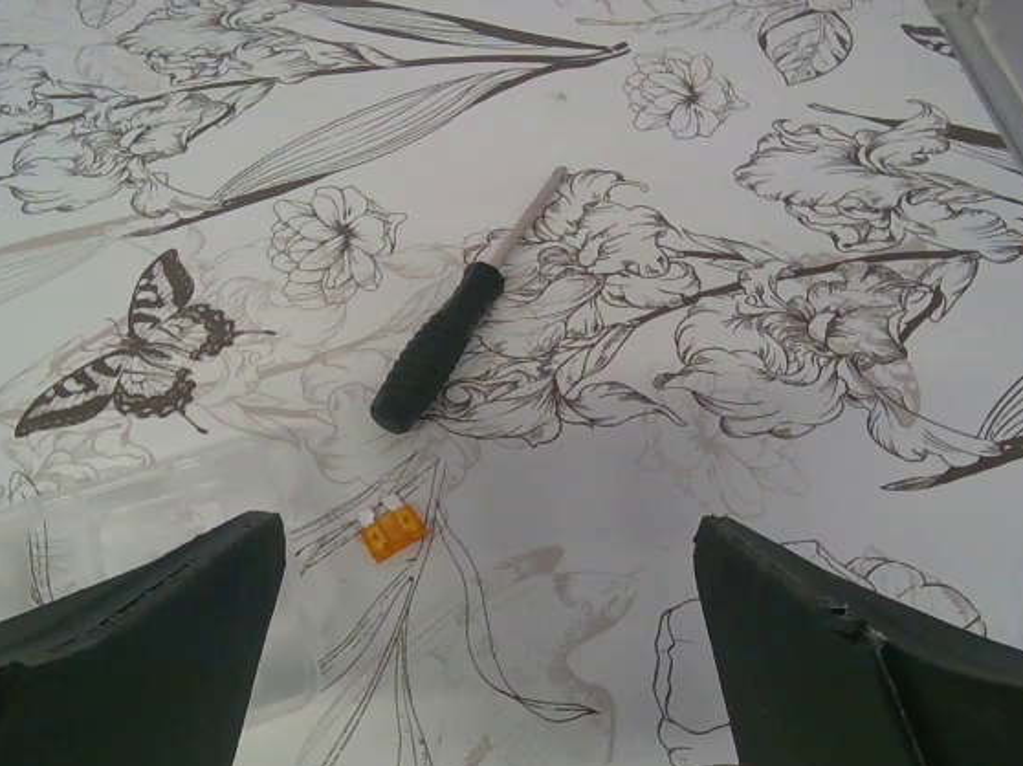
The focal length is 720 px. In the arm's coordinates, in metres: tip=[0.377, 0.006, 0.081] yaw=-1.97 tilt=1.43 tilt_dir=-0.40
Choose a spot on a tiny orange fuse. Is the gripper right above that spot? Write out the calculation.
Tiny orange fuse: pixel (396, 526)
Where the gripper would land: (478, 635)
Gap right in the image ≈ -0.026 m
Gap up in the image ≈ 0.034 m
Image right, in the arm's axes = (cos(yaw), sin(yaw)) = (cos(-1.97), sin(-1.97)) = (-0.389, -0.921)
Image up, in the arm's axes = (-sin(yaw), cos(yaw)) = (0.921, -0.389)
Move = gap right * image right + gap up * image up = -0.026 * (-0.389, -0.921) + 0.034 * (0.921, -0.389) = (0.041, 0.011) m
Target = tip + move = (0.377, 0.006) + (0.041, 0.011) = (0.418, 0.017) m
Length of the move = sqrt(0.041^2 + 0.011^2) = 0.042 m
Lined up (within 0.02 m)? 0.042 >= 0.02, so no
